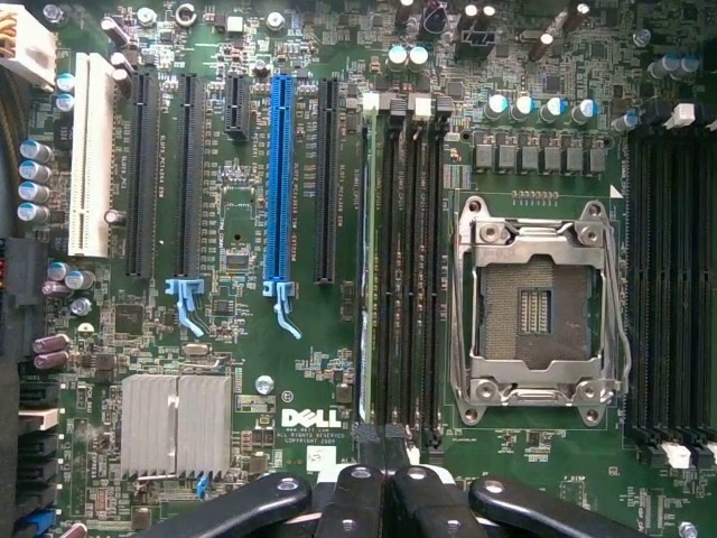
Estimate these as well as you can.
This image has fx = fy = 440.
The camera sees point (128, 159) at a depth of 0.20 m.
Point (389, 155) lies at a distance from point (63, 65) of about 0.15 m.
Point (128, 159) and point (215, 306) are 0.08 m apart.
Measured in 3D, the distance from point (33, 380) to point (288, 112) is 0.16 m.
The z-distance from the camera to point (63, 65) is 0.20 m.
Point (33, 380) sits 0.19 m from the camera.
